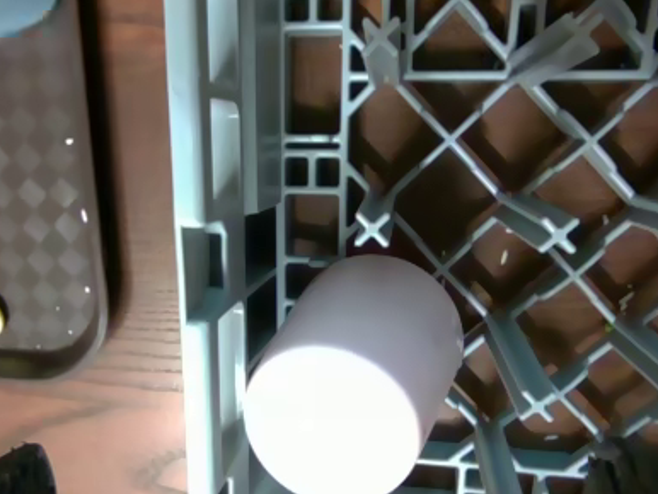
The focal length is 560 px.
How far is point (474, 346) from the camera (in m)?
0.252
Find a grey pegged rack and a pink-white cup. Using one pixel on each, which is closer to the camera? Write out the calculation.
Grey pegged rack: pixel (623, 206), depth ~ 23.2 cm
Pink-white cup: pixel (350, 384), depth ~ 16.5 cm
Depths: 16.5 < 23.2
Closer: pink-white cup
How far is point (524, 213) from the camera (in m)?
0.183
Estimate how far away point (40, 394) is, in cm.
30.8
